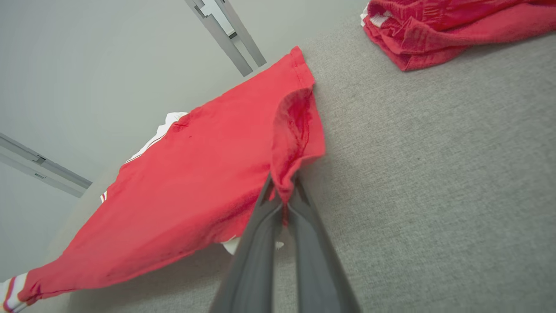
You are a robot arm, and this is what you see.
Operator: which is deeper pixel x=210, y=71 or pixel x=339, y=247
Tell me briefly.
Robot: pixel x=210, y=71
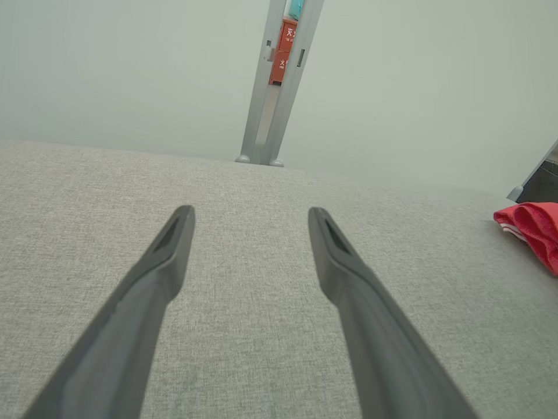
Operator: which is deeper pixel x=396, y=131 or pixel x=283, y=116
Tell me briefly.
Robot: pixel x=396, y=131
